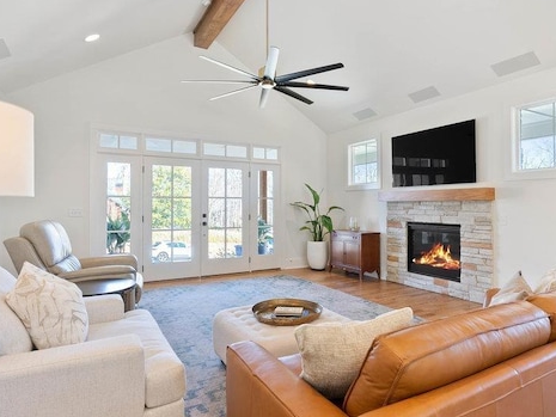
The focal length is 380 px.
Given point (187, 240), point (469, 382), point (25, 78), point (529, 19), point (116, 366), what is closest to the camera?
point (469, 382)

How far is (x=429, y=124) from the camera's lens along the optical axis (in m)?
5.20

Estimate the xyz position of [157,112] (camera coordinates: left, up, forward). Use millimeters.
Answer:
(1858, 1484, 5831)

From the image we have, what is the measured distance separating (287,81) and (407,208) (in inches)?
119

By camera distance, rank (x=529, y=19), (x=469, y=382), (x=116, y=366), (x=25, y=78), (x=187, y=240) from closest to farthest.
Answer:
(x=469, y=382), (x=116, y=366), (x=529, y=19), (x=25, y=78), (x=187, y=240)

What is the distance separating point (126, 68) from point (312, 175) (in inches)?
143

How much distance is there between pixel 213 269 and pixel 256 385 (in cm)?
495

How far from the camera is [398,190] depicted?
18.0ft

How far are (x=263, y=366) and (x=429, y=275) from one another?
437 cm

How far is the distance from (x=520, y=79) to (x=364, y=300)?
10.4ft

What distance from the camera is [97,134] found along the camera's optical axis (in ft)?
17.8

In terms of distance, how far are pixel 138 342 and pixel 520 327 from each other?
155 cm

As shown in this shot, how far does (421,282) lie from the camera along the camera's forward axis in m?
5.30

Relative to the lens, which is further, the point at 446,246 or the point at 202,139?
the point at 202,139

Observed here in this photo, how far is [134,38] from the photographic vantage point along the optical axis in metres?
5.07

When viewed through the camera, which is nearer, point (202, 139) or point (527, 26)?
point (527, 26)

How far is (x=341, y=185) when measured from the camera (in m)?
6.95

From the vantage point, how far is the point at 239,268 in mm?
6485

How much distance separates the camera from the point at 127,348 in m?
1.67

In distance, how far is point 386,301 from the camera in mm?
4620

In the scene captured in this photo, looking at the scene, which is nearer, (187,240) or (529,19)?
(529,19)

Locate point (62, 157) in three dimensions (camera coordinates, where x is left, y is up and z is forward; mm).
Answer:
(2936, 710, 5239)

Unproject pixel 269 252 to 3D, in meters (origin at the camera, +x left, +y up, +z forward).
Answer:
(0.14, -0.78, 6.76)
